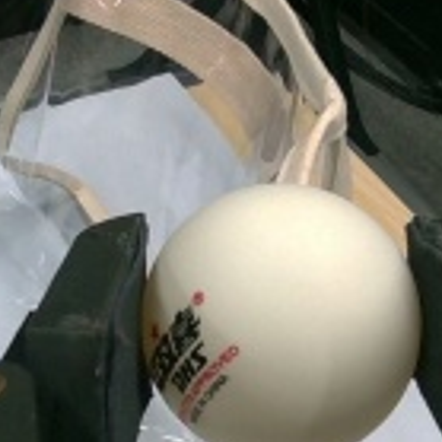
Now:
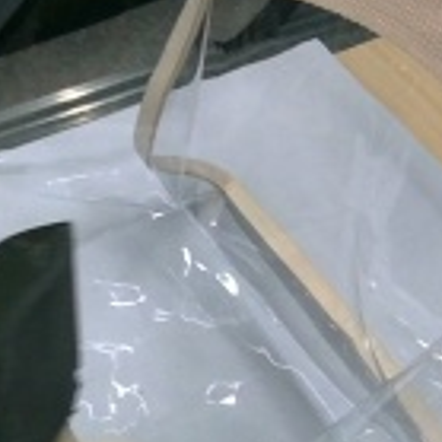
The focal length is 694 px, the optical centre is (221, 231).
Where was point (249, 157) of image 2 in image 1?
[101, 168]
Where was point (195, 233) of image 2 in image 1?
[45, 229]
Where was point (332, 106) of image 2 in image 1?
[178, 130]
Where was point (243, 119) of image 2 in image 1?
[99, 136]
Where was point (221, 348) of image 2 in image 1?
hidden
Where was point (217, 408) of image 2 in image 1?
hidden
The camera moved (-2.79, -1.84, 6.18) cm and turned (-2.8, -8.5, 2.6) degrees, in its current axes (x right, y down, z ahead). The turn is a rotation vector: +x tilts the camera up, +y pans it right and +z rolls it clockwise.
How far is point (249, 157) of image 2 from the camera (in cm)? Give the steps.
Match in image 1: (101, 168)
Lens distortion: small
Corrected for the turn = (101, 168) rotated by (2.8, 8.5, -2.6) degrees = (201, 138)
Parallax in x = 201 − 249 = -48 px
Pixels from centre = 201 − 221 = -20 px
Depth = (focal length × move right − pixels from centre × move ahead) / parallax = (694 × (-2.79) − (-20) × 6.18) / (-48) = (-1936.26 − (-123.6)) / (-48) = -1812.66 / (-48) = 37.8 cm
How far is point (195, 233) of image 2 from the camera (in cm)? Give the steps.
Match in image 1: (45, 229)
Lens distortion: small
Corrected for the turn = (45, 229) rotated by (2.8, 8.5, -2.6) degrees = (151, 201)
Parallax in x = 151 − 195 = -44 px
Pixels from centre = 151 − 221 = -70 px
Depth = (focal length × move right − pixels from centre × move ahead) / parallax = (694 × (-2.79) − (-70) × 6.18) / (-44) = (-1936.26 − (-432.6)) / (-44) = -1503.66 / (-44) = 34.2 cm
